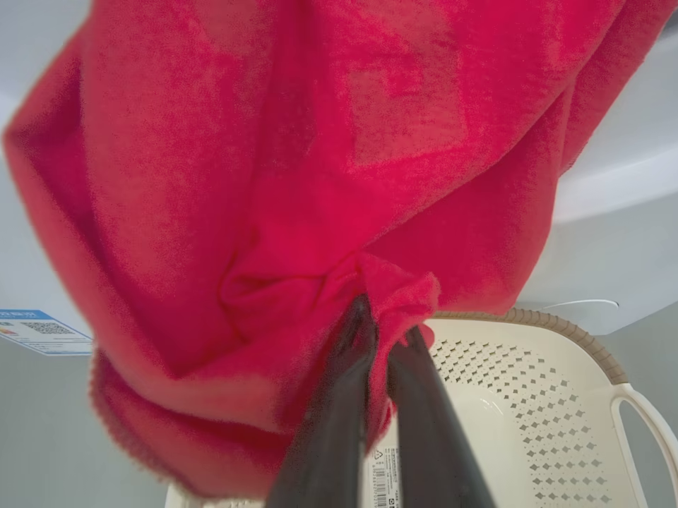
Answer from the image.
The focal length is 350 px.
The distance from the camera to the basket at (527, 394) comes out to 0.310 m.
The spot at (611, 383) has a depth from the camera of 0.236 m.
The segment joining the spot at (647, 115) and the basket at (527, 394) has a length of 0.271 m.
The estimated distance from the spot at (611, 383) to the spot at (677, 290) is 0.085 m.
Looking at the spot at (647, 115) and the spot at (677, 290), the camera sits closer to the spot at (647, 115).
